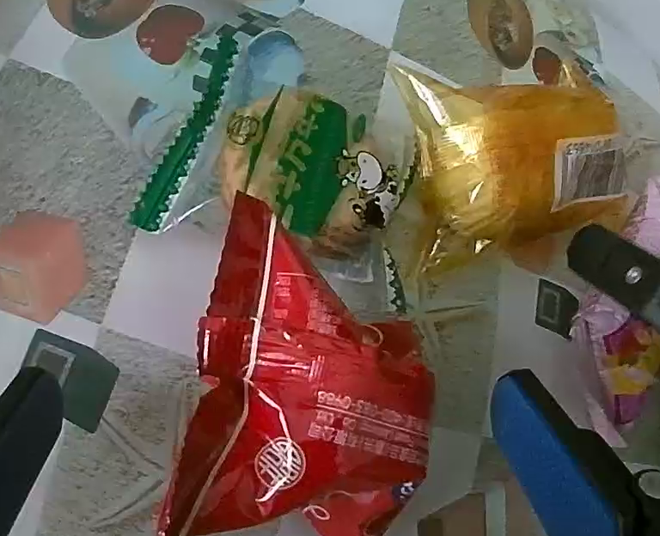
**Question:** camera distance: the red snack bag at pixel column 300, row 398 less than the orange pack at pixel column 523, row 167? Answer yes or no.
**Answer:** yes

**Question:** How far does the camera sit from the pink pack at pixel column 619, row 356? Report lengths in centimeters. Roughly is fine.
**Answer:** 16 cm

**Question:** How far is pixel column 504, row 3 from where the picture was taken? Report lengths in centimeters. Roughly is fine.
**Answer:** 22 cm

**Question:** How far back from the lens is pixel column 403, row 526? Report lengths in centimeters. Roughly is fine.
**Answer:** 15 cm

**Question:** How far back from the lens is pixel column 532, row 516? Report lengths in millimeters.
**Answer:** 165 mm

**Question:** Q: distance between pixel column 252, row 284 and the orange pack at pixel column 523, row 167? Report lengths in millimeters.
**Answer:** 95 mm

